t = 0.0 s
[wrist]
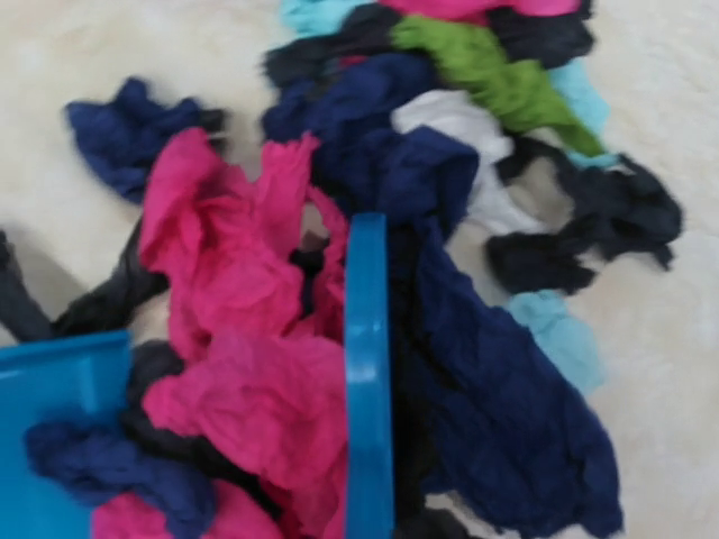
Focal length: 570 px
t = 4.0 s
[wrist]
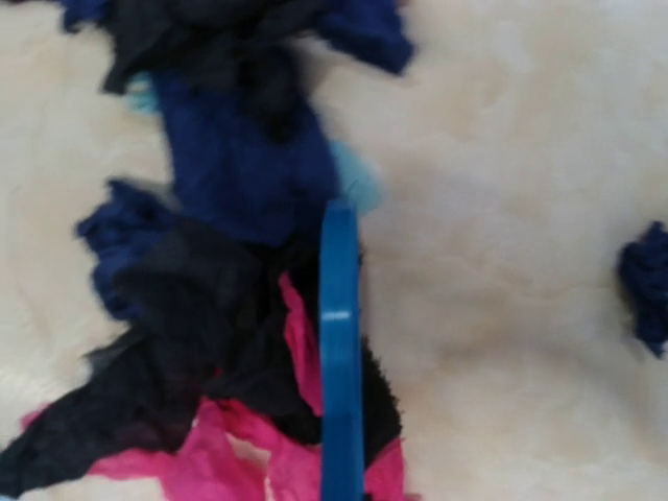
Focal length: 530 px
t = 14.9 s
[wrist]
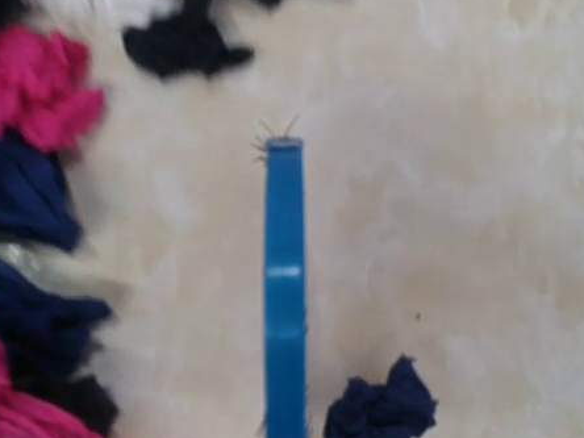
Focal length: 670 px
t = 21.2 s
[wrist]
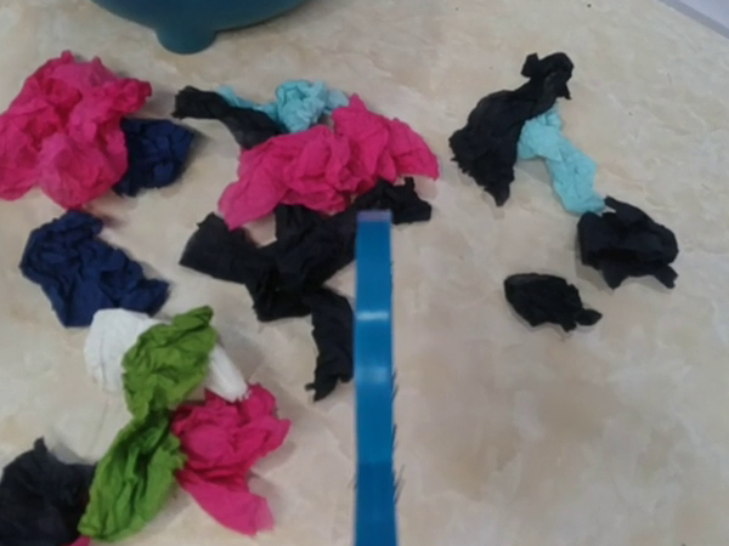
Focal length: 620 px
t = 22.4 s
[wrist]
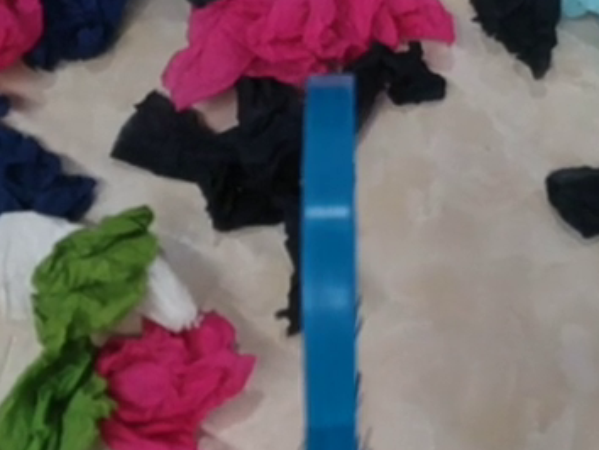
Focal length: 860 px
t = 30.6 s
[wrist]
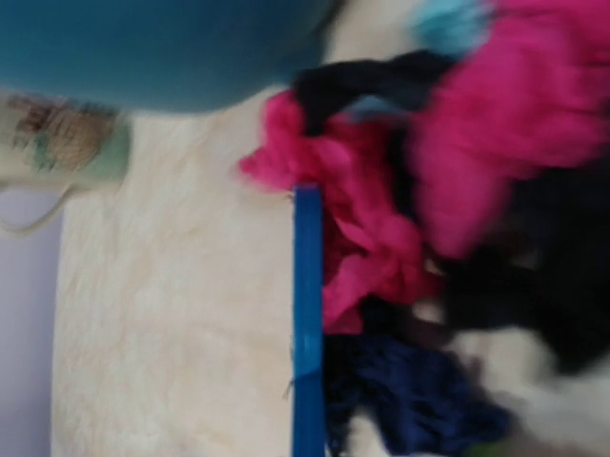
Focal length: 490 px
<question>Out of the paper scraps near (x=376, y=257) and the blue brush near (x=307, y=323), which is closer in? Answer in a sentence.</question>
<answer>The blue brush is closer.</answer>
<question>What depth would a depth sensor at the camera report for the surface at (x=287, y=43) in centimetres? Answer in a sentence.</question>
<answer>The depth is 21.4 centimeters.</answer>
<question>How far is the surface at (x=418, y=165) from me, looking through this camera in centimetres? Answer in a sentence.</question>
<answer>It's about 14.9 centimeters away.</answer>
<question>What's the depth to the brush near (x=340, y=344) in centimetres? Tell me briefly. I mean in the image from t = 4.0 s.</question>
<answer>Roughly 12.3 centimeters.</answer>
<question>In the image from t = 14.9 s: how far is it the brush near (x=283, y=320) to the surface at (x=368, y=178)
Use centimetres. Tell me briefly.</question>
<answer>About 14.9 centimeters.</answer>
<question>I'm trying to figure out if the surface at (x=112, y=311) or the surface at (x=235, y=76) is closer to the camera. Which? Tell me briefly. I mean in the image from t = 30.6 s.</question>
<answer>The surface at (x=235, y=76), I think.</answer>
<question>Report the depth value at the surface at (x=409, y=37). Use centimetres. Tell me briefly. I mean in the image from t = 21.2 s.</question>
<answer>Roughly 39.1 centimeters from the viewpoint.</answer>
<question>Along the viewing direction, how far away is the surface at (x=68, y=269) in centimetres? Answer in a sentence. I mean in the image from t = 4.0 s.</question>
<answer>The depth is 20.1 centimeters.</answer>
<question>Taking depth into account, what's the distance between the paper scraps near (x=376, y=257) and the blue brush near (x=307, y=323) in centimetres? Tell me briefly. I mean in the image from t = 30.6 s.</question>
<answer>4.2 centimeters or so.</answer>
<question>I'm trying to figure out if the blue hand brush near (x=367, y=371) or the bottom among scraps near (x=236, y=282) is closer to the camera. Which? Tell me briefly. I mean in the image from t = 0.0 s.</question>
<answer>Going with the blue hand brush.</answer>
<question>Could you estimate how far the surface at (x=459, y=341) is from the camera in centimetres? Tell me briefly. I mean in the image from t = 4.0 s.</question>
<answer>Roughly 20.5 centimeters.</answer>
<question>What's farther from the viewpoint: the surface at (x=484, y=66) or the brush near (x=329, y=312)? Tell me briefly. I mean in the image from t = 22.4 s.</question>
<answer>Farther: the surface at (x=484, y=66)</answer>
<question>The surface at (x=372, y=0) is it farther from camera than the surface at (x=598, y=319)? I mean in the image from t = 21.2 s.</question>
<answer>Yes</answer>
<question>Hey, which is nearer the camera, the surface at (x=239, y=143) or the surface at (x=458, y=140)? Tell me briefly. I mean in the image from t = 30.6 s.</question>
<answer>the surface at (x=458, y=140)</answer>
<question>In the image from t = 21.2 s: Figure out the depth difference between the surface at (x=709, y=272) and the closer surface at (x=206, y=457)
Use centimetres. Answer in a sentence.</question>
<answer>The surface at (x=709, y=272) is 9.6 centimeters farther back.</answer>
